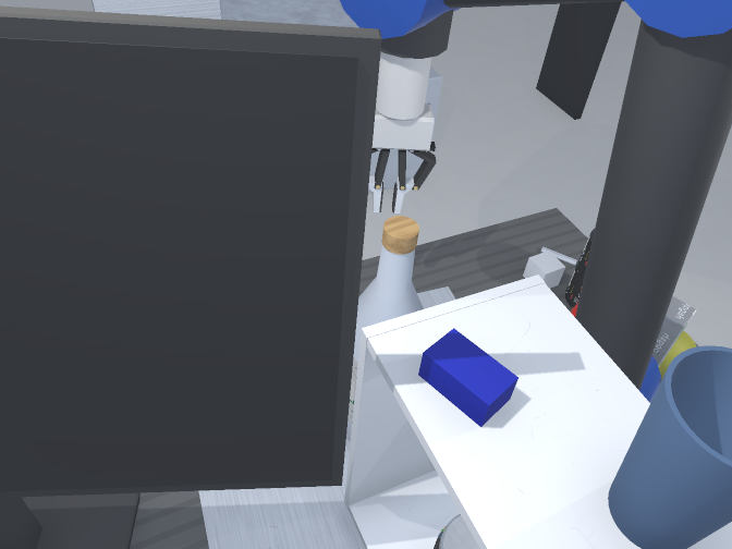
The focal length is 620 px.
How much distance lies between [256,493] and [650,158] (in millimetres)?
499

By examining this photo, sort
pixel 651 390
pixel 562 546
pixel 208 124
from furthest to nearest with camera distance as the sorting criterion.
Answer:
1. pixel 651 390
2. pixel 562 546
3. pixel 208 124

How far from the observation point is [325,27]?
0.248m

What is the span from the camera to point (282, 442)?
18.09 inches

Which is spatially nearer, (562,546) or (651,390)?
(562,546)

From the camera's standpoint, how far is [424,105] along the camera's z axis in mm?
614

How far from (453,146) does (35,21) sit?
2223mm

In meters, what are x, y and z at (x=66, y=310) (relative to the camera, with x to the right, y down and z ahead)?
(-0.164, 0.020, 0.347)

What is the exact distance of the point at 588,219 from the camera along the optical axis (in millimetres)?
2109

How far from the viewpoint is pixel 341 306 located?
0.357 m

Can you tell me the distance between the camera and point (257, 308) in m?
0.355

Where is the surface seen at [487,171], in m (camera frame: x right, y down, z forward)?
(0.451, -0.381, 2.270)

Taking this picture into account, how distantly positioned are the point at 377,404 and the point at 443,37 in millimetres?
328

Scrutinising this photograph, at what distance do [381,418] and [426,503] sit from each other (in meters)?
0.163

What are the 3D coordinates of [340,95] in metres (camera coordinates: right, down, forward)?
(-0.011, -0.076, 0.263)

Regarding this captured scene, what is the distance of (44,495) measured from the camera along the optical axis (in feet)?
1.616

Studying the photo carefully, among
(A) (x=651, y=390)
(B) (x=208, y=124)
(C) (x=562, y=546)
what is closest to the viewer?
(B) (x=208, y=124)

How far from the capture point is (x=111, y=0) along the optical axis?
2.118 meters

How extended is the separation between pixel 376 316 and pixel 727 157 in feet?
8.085

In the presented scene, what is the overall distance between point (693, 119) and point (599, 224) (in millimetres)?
123

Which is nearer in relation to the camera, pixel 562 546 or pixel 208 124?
pixel 208 124

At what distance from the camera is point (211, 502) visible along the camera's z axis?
64.6 centimetres
